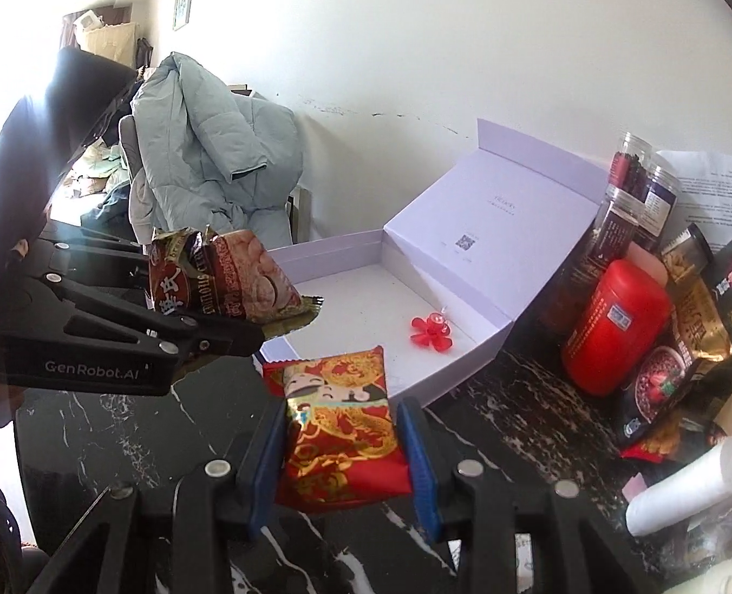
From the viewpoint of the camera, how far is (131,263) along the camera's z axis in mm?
147

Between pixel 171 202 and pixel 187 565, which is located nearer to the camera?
pixel 187 565

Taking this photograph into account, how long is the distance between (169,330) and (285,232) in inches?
35.16

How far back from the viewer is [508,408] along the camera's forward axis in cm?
31.4

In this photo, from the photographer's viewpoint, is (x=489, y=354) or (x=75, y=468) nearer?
(x=75, y=468)

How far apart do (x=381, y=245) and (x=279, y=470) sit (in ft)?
1.35

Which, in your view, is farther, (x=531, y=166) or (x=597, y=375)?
(x=531, y=166)

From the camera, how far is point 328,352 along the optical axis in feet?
1.09

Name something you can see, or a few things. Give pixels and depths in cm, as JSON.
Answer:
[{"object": "red snack packet", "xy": [345, 430], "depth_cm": 10.0}, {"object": "pale green jacket", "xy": [215, 149], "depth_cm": 70.5}]

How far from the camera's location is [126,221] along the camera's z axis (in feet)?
2.59

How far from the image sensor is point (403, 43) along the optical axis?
1.918 ft

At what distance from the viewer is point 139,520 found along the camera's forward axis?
0.167ft

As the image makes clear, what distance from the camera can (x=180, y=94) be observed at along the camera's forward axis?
644 millimetres

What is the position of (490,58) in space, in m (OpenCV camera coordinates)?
(0.244, -0.457, 0.481)

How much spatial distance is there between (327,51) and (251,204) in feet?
1.64

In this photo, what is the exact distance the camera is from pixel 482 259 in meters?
0.39

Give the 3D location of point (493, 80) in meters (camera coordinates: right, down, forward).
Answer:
(0.247, -0.411, 0.500)

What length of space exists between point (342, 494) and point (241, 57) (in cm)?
142.7
